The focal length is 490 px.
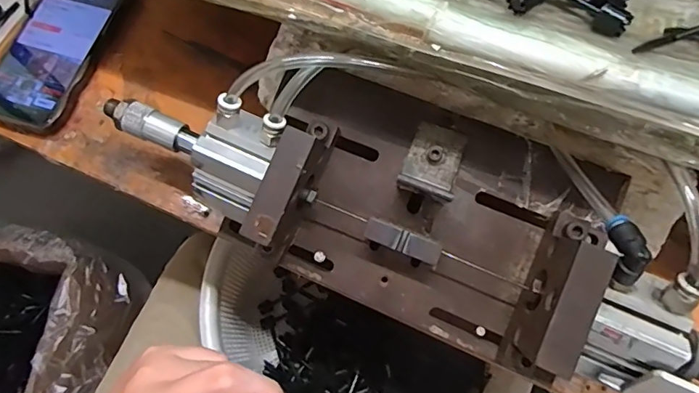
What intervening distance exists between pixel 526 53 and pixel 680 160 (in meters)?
0.099

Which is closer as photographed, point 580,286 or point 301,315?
point 580,286

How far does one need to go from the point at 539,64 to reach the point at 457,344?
19.0 cm

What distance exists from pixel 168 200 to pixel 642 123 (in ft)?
1.069

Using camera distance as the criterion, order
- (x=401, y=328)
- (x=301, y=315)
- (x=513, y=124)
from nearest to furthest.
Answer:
1. (x=513, y=124)
2. (x=401, y=328)
3. (x=301, y=315)

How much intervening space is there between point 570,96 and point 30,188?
133.7 centimetres

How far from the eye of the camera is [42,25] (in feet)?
1.357

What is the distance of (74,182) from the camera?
1.308 m

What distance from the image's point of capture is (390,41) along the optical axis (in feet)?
0.901

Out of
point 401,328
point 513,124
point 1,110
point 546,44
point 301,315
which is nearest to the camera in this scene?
point 546,44

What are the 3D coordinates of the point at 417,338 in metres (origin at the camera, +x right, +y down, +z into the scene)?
(0.071, 0.151, 0.539)

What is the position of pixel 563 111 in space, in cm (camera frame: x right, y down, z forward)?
(11.6, -4.7, 27.1)

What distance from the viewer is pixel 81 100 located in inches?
16.09

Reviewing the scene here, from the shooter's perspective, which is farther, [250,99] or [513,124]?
[513,124]

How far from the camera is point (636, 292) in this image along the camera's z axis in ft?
0.924

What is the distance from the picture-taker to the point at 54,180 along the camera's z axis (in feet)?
4.126

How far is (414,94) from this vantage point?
366mm

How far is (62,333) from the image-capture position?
60.2 cm

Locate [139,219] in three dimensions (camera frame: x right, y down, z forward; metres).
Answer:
(-0.648, 0.068, 1.486)

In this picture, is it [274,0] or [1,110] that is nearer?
[274,0]

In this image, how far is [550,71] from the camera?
0.260m

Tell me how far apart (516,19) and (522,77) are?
3.4 cm

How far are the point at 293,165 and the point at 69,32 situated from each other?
28.2 centimetres
